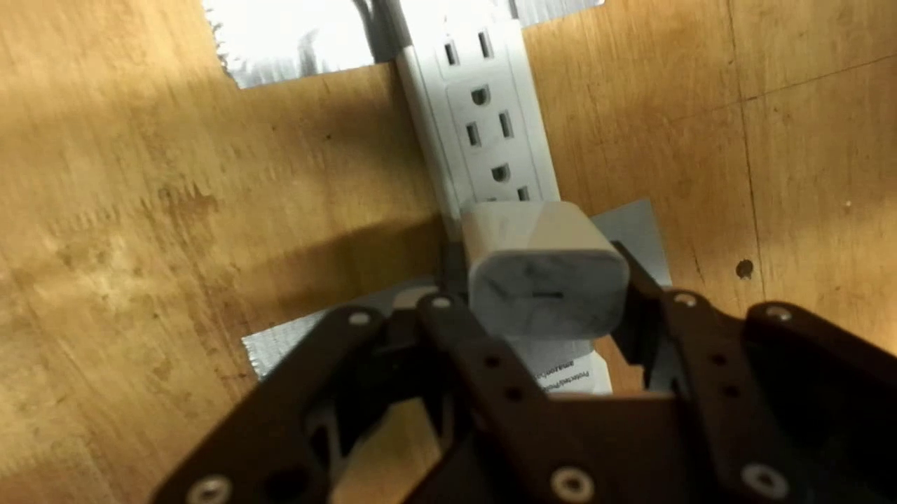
> Find the true width of the charging adaptor seen at column 543, row 274. I need it in centimeters. Answer in JSON.
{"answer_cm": 4.3}
> Need depth of the charging adaptor seen at column 543, row 274 from the camera. I need it in centimeters. Answer in JSON.
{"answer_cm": 14.0}
